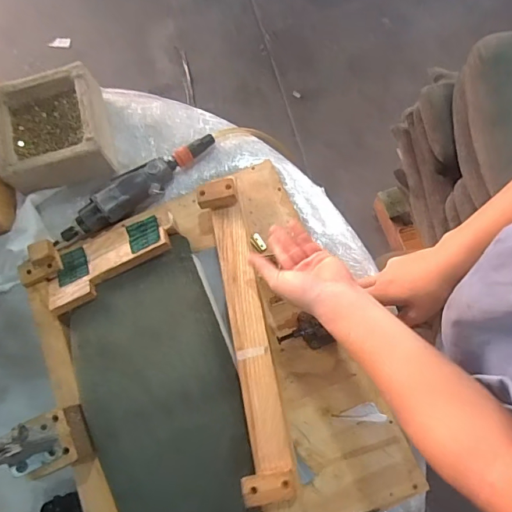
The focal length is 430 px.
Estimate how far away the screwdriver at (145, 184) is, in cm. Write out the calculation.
Opposite edges: (55, 242), (215, 141)
Real size across the view ≈ 30.8 cm
Apparent size = √((215 - 55)² + (242 - 141)²) = 189 px
Depth = focal length × real size / apparent size = 430 × 30.8 / 189 = 70.1 cm
